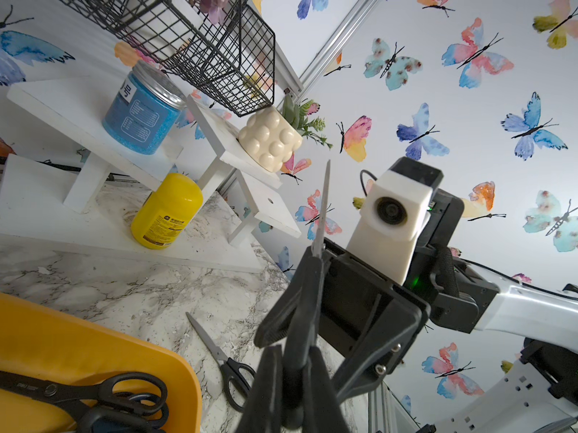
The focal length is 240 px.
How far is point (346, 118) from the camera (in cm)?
74.4
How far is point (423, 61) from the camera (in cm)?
66.4
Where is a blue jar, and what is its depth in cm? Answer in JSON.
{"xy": [148, 104], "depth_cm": 28.4}
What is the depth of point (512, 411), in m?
0.340
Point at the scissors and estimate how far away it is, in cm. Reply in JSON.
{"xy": [230, 367], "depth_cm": 38.7}
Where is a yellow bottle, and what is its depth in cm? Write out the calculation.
Location: (172, 205)
Edge pixels: (141, 244), (192, 180)
Apparent span = √((192 − 141)² + (244 − 180)²) = 82 px
Actual span ≈ 13.0 cm
Distance from the camera = focal length × actual span ÷ apparent span = 240 × 13.0 ÷ 82 = 38.0 cm
